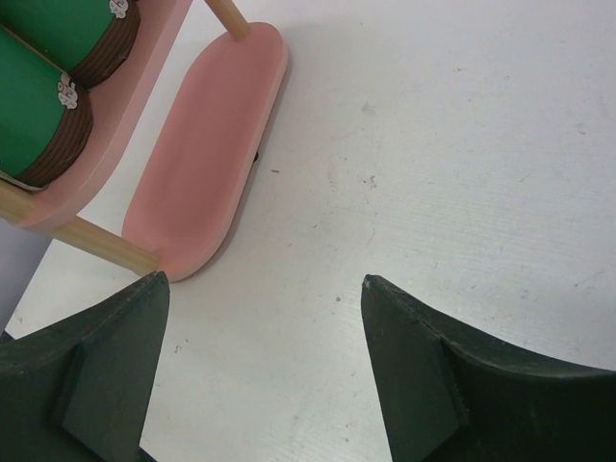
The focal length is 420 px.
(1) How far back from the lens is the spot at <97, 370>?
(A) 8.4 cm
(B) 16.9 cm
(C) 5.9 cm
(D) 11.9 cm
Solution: A
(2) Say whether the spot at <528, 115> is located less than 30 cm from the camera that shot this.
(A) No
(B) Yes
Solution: A
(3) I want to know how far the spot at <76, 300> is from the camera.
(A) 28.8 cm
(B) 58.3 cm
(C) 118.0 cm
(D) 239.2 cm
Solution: B
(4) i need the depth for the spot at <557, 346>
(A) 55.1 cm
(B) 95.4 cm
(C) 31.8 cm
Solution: C
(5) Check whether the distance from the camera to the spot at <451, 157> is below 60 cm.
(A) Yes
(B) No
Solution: A
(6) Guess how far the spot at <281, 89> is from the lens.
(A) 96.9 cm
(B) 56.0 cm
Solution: B
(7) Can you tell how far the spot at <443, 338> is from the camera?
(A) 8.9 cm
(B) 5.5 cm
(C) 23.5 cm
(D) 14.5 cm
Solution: A
